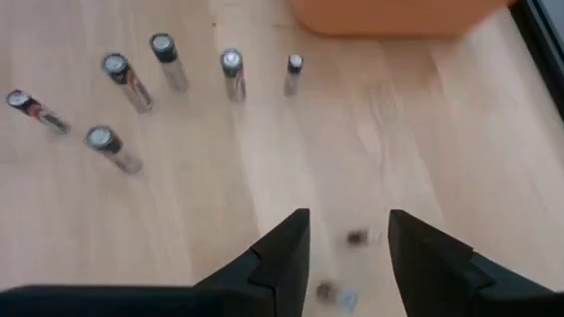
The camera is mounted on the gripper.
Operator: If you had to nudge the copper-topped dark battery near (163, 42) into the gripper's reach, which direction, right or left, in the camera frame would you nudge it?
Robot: right
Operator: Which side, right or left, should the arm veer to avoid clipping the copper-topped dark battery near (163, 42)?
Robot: right
